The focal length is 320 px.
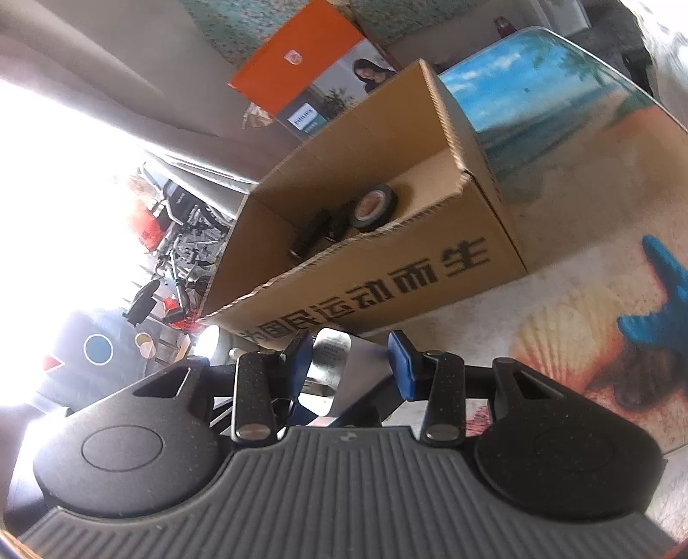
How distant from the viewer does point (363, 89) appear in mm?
1025

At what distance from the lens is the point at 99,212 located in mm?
1917

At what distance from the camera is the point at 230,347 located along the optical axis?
0.31 metres

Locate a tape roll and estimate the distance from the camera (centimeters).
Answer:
(373,205), 41.7 centimeters

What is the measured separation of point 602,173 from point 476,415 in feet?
0.76

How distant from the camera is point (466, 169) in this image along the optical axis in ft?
0.54

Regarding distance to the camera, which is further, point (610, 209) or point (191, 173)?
point (191, 173)

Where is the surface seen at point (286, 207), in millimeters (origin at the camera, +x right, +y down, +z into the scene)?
(-97, -86, 493)

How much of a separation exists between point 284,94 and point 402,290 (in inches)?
40.35

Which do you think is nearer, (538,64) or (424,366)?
(424,366)

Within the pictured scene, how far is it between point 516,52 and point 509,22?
1.19 meters

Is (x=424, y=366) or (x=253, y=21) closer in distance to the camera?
(x=424, y=366)

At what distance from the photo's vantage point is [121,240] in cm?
204.4

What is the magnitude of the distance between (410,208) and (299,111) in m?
0.90

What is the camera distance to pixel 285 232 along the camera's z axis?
0.51 m

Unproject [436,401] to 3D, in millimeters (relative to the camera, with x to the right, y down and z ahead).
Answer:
(21, 33, 70)

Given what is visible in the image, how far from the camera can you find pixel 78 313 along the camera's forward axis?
165.8 cm

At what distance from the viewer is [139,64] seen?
3.429 ft
